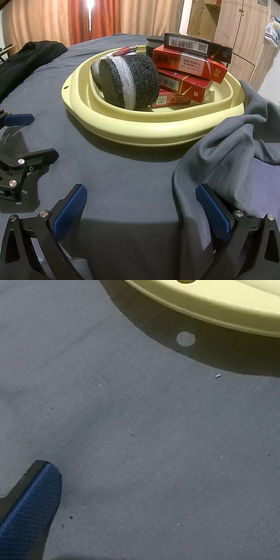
Input: What depth does the camera see pixel (2, 542) at? Use cm.
Output: 8.1 cm
Input: How far from the camera would you say pixel (84, 333) is? Use cm.
Output: 15.1 cm
Input: Tell me the distance between pixel (136, 374) and pixel (261, 422). Use cm.
Output: 5.4 cm
Input: Looking at this photo, is pixel (136, 374) or pixel (76, 307) farther from where the picture was taken?
Output: pixel (76, 307)
Input: What's the camera depth reading for pixel (72, 459)? Use cm.
Output: 12.5 cm
Input: the camera and pixel (82, 484) less than 26 cm apart?
Output: yes
Input: Tell me how far it is between pixel (82, 484) and pixel (84, 333). Use cm.
Output: 7.2 cm
